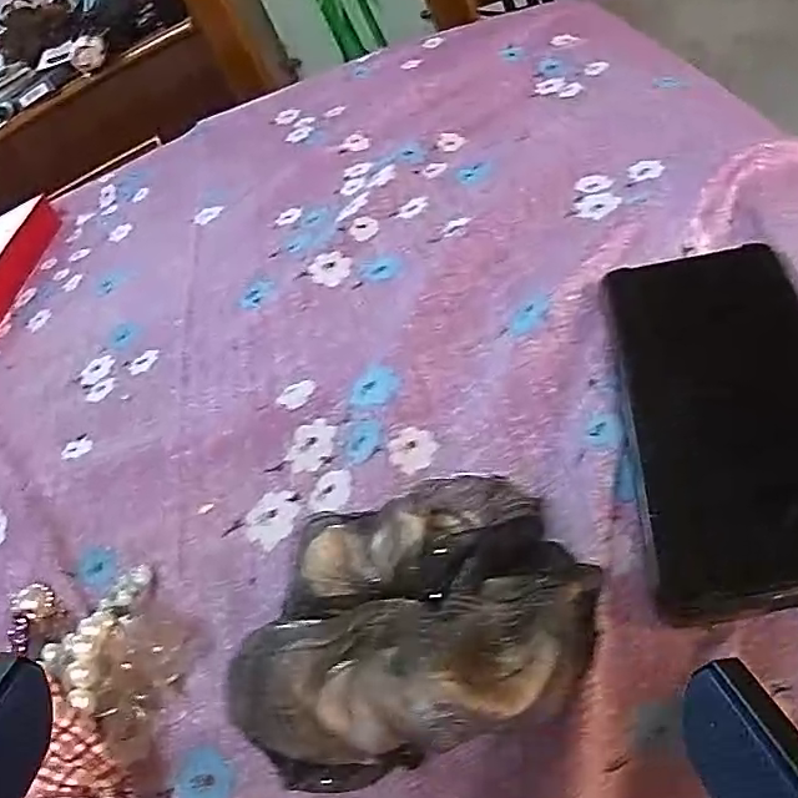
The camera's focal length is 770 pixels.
how wide would u say the grey-brown scrunchie seen at [410, 641] is
No need to be exact.
~9 centimeters
distance camera the grey-brown scrunchie seen at [410, 641]
No need to be exact.
~16 centimeters
How far into the scene is the black phone seen at [747, 429], counting from the camera? No need to be exact.
~22 centimeters
